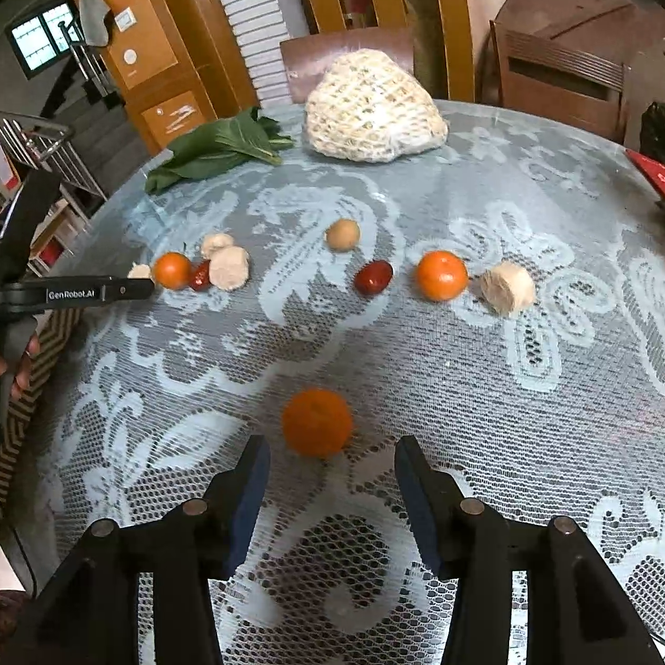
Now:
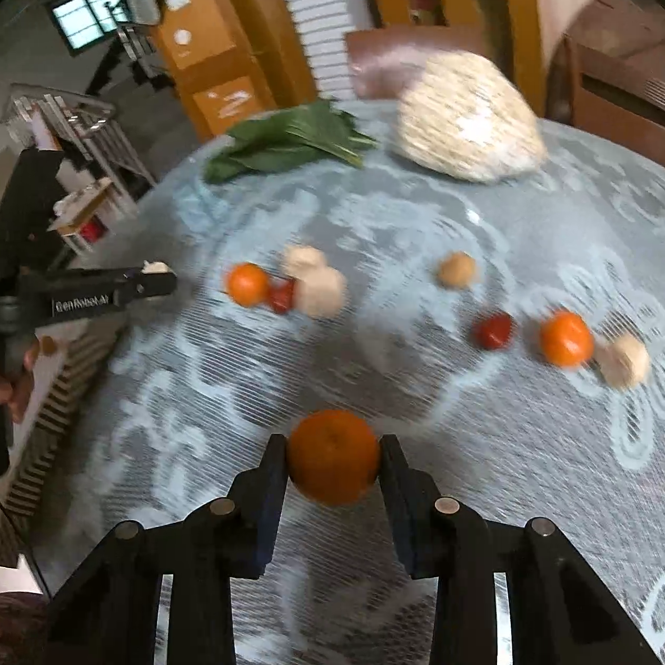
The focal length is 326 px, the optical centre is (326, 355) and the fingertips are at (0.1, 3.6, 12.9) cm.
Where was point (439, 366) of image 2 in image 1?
[328, 314]
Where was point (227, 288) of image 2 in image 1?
[155, 275]
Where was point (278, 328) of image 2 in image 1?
[199, 303]
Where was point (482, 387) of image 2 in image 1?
[366, 327]
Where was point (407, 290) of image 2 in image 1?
[306, 258]
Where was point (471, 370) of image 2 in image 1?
[357, 314]
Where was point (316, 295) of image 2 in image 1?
[225, 271]
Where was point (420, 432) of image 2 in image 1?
[312, 369]
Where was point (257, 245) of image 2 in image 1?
[185, 240]
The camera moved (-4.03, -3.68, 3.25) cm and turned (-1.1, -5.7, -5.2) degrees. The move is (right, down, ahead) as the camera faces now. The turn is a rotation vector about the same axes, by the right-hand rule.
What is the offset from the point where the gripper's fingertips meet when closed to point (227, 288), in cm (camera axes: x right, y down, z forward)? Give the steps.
Same point in image 1: (155, 275)
Lens distortion: too large to triangulate
Estimated depth ~ 21.8 cm
Right of the camera ~ -6.9 cm
Down from the camera ~ -4.7 cm
Offset = (right, down, depth) - fingertips = (-6.9, -4.7, 21.8) - (0.1, 3.6, 12.9) = (-7.0, -8.3, 8.9) cm
Between the fingers? no
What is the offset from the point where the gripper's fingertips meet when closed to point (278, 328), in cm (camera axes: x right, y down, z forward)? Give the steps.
Same point in image 1: (199, 303)
Lens distortion: too large to triangulate
Estimated depth ~ 22.7 cm
Right of the camera = (x - centre x) * depth / focal length = (278 - 326) * 22.7 / 326 = -3.3 cm
Down from the camera = (y - centre y) * depth / focal length = (328 - 355) * 22.7 / 326 = -1.9 cm
Offset = (right, down, depth) - fingertips = (-3.3, -1.9, 22.7) - (0.1, 3.6, 12.9) = (-3.4, -5.5, 9.8) cm
Between the fingers? no
